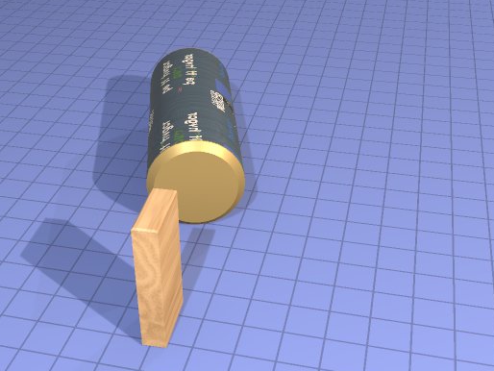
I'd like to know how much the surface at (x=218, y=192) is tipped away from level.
90 degrees

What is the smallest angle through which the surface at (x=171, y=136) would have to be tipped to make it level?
27 degrees

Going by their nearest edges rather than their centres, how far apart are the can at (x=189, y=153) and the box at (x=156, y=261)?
0.058 m

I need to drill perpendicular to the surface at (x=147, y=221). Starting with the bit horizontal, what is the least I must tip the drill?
90 degrees

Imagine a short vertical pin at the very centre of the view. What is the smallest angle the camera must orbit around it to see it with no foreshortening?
32 degrees

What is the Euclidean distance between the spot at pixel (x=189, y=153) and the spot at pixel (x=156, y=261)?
0.093 m

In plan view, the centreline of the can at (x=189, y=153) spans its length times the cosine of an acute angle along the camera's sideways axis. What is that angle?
85 degrees

